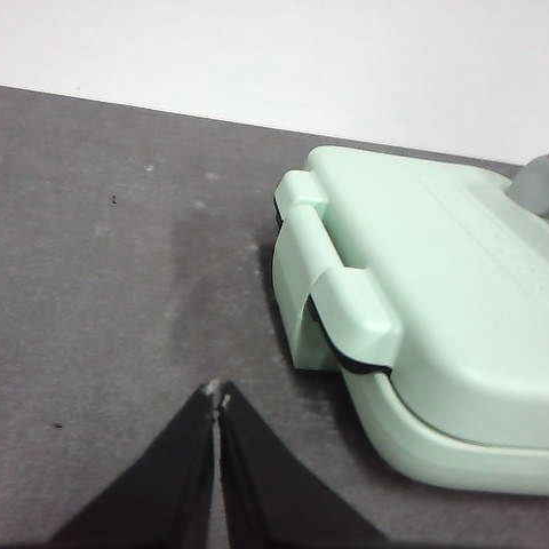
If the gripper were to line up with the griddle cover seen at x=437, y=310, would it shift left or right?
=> right
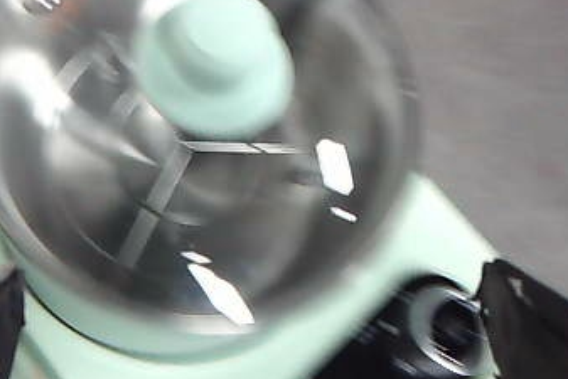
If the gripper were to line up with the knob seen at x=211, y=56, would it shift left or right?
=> left
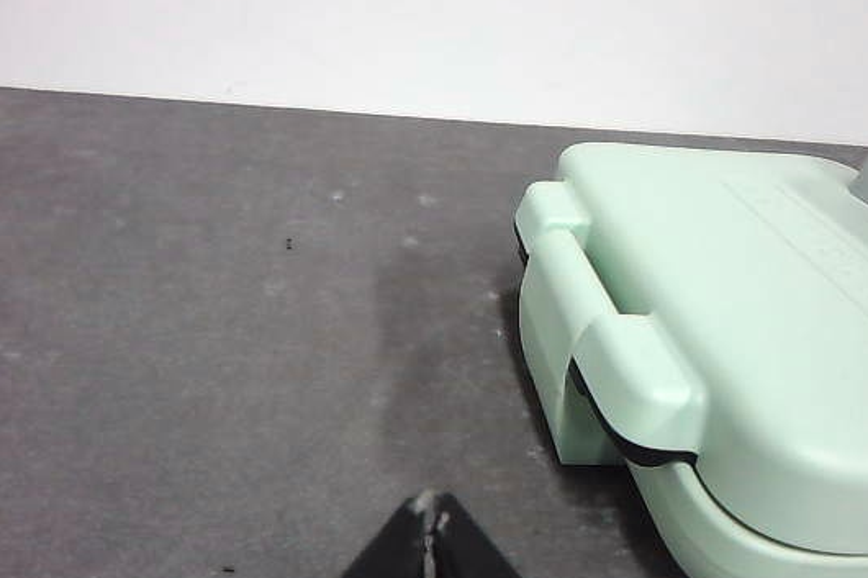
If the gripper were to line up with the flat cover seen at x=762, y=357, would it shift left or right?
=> right
